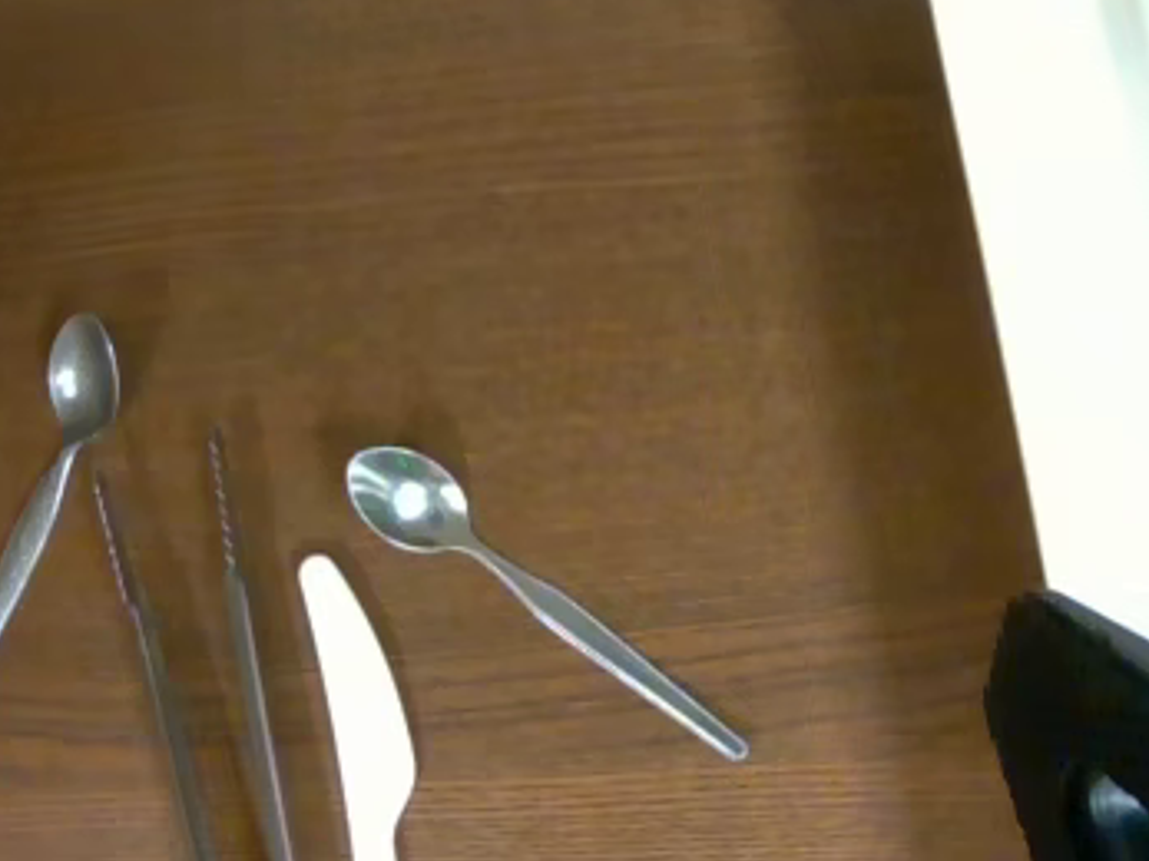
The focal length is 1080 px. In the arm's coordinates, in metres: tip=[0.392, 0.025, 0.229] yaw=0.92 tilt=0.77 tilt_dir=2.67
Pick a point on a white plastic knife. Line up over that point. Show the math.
White plastic knife: at (372, 740)
Going straight down, the gripper lands at: (622, 620)
Gap right in the image ~ -0.075 m
Gap up in the image ~ -0.036 m
Image right, in the arm's axes = (cos(yaw), sin(yaw)) = (cos(0.92), sin(0.92)) = (0.606, 0.796)
Image up, in the arm's axes = (-sin(yaw), cos(yaw)) = (-0.796, 0.606)
Move = gap right * image right + gap up * image up = -0.075 * (0.606, 0.796) + (-0.036) * (-0.796, 0.606) = (-0.017, -0.082) m
Target = tip + move = (0.392, 0.025) + (-0.017, -0.082) = (0.375, -0.057) m
Length of the move = sqrt((-0.017)**2 + (-0.082)**2) = 0.084 m
Lined up before moving (within 0.02 m)? 0.084 >= 0.02, so no
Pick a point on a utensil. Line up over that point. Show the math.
Utensil: at (402, 488)
Going straight down, the gripper lands at: (622, 620)
Gap right in the image ~ -0.065 m
Gap up in the image ~ 0.038 m
Image right, in the arm's axes = (cos(yaw), sin(yaw)) = (cos(0.92), sin(0.92)) = (0.606, 0.796)
Image up, in the arm's axes = (-sin(yaw), cos(yaw)) = (-0.796, 0.606)
Move = gap right * image right + gap up * image up = -0.065 * (0.606, 0.796) + 0.038 * (-0.796, 0.606) = (-0.070, -0.029) m
Target = tip + move = (0.392, 0.025) + (-0.070, -0.029) = (0.322, -0.004) m
Length of the move = sqrt((-0.070)**2 + (-0.029)**2) = 0.076 m
Lined up before moving (within 0.02 m)? 0.076 >= 0.02, so no
